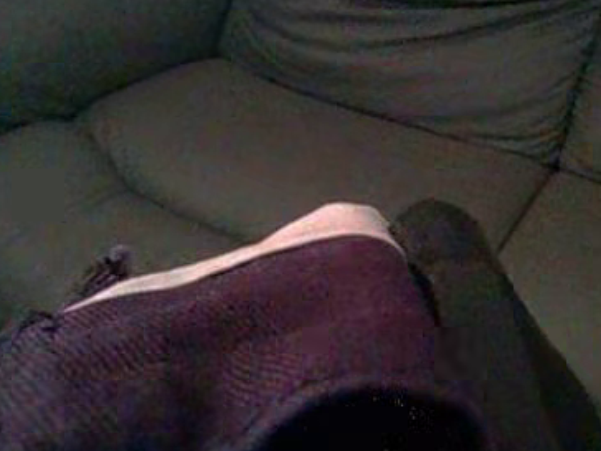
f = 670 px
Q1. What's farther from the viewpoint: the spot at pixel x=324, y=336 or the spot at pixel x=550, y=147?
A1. the spot at pixel x=550, y=147

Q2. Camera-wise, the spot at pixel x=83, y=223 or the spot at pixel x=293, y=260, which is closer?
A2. the spot at pixel x=293, y=260

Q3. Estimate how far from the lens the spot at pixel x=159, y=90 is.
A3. around 32.4 inches

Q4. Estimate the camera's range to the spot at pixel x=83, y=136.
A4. around 29.3 inches

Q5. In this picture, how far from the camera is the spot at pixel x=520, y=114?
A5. around 27.6 inches

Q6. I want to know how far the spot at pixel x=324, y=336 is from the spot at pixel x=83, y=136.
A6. around 28.9 inches

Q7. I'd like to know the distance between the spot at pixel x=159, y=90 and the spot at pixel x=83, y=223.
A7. around 10.1 inches

